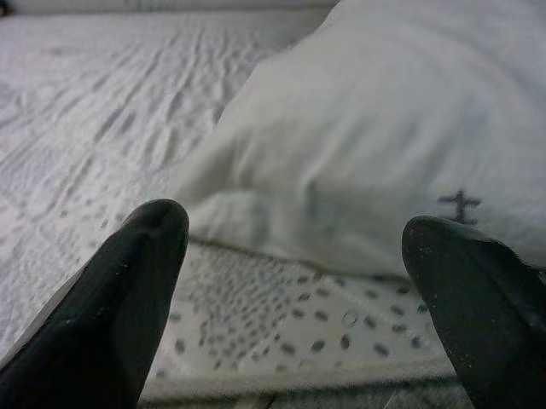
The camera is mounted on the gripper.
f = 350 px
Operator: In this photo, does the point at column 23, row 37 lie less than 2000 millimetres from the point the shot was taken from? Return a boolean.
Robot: true
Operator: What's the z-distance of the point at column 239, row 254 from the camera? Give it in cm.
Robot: It's roughly 25.9 centimetres from the lens.
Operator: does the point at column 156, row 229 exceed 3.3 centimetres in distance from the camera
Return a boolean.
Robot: true
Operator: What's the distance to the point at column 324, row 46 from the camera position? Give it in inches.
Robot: About 9.7 inches from the camera.
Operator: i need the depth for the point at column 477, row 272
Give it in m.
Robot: Somewhere near 0.070 metres.
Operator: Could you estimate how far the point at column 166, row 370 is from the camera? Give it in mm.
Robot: Close to 188 millimetres.
